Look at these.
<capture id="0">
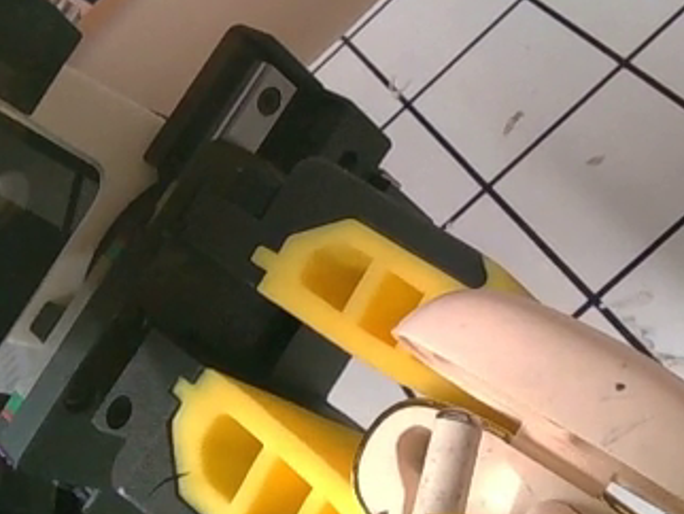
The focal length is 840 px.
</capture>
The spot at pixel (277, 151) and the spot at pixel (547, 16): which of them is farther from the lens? the spot at pixel (547, 16)
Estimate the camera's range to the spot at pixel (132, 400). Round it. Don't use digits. fifteen centimetres
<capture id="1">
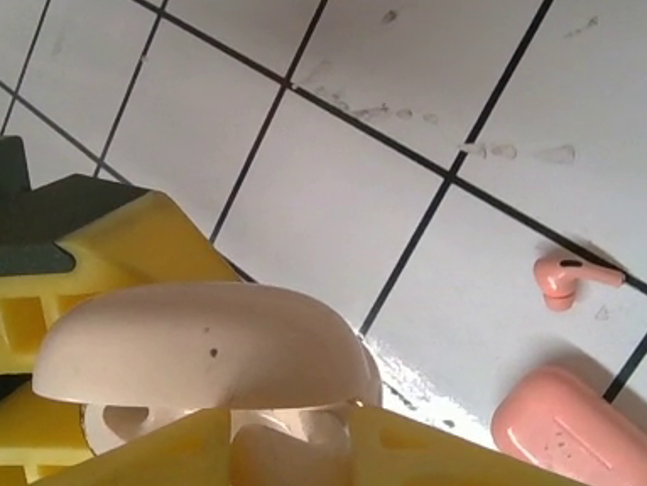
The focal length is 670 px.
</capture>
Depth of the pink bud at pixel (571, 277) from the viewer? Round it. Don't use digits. twenty-seven centimetres
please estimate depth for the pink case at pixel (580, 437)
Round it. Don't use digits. twenty-six centimetres
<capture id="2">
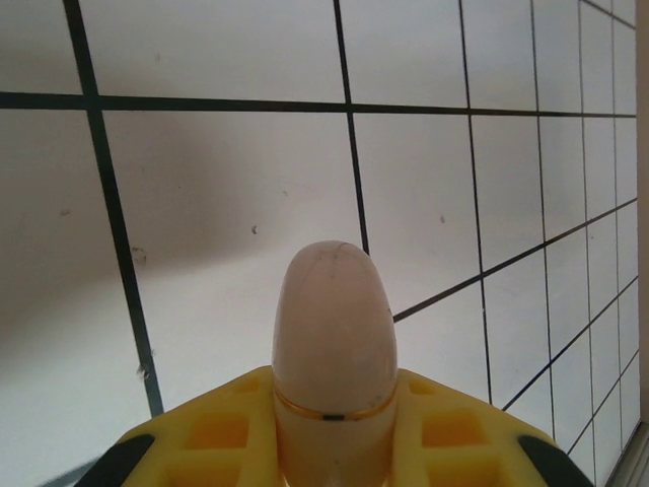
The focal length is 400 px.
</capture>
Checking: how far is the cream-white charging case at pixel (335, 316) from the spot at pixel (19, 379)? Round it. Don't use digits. nine centimetres
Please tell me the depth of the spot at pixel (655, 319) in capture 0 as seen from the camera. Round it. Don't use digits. thirty-seven centimetres
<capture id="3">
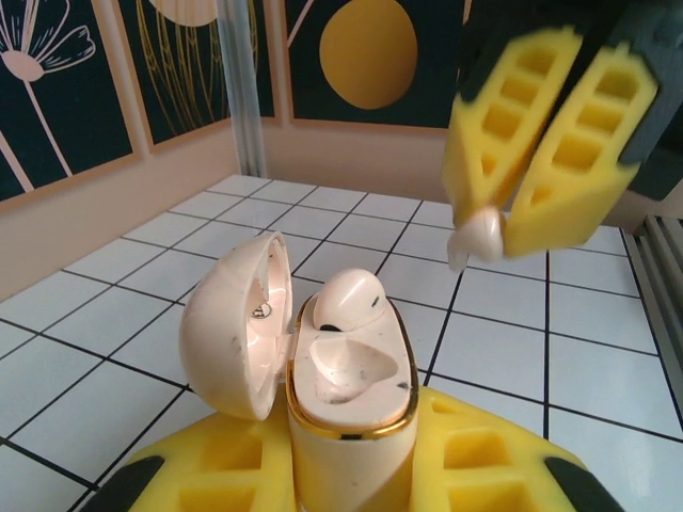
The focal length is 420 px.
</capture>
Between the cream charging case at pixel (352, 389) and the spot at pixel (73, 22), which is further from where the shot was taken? the spot at pixel (73, 22)
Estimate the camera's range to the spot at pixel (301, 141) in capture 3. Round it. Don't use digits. eighty-five centimetres
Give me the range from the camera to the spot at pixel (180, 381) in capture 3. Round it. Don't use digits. thirty-nine centimetres
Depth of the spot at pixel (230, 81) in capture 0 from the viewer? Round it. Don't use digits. sixteen centimetres
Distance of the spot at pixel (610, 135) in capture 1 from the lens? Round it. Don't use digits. twenty-seven centimetres
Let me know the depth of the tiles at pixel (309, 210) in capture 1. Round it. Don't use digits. thirty-four centimetres
